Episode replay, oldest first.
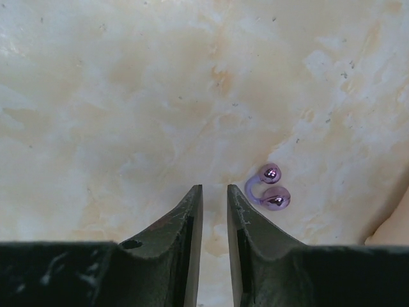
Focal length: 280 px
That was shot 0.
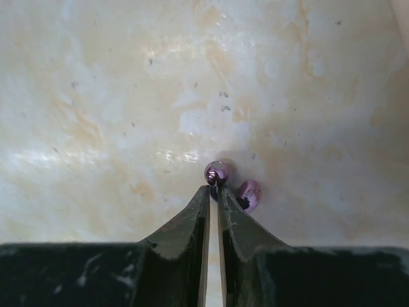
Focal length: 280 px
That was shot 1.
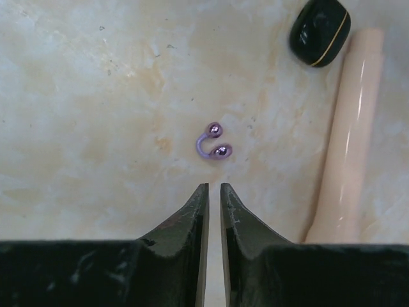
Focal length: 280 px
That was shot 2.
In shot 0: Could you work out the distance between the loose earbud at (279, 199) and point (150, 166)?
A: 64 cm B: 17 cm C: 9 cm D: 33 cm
C

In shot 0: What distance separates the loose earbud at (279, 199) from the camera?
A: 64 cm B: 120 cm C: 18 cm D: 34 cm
C

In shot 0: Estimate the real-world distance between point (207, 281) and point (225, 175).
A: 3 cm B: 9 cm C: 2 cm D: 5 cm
B

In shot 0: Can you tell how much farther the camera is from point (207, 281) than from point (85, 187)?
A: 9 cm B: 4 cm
B

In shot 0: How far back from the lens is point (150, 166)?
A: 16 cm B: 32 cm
A

